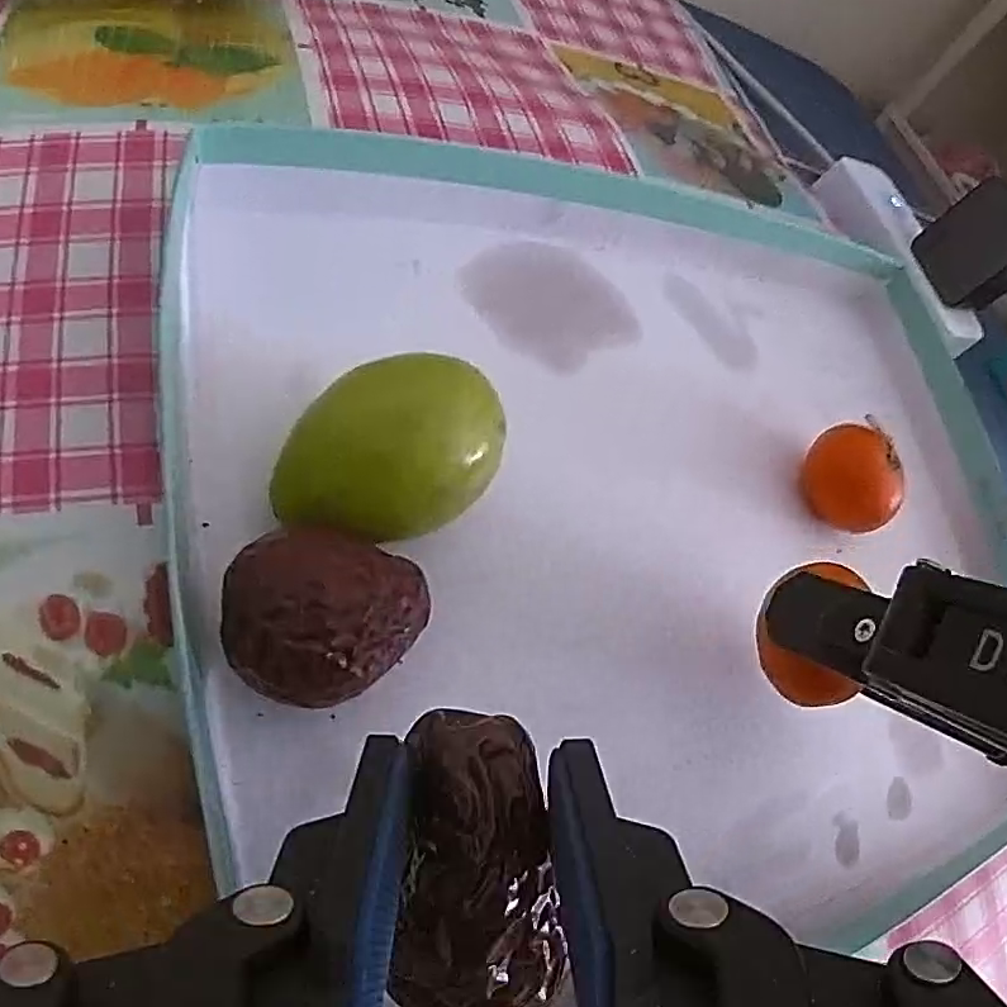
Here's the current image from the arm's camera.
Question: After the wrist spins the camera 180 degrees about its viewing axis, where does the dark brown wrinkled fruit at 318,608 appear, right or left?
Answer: right

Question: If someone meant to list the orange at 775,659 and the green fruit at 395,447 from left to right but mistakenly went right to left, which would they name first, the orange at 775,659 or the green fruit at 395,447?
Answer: the orange

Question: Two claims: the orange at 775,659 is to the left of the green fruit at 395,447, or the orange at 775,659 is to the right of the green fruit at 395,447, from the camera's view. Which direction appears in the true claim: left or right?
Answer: right

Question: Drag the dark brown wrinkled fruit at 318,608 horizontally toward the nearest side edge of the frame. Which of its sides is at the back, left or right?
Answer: right

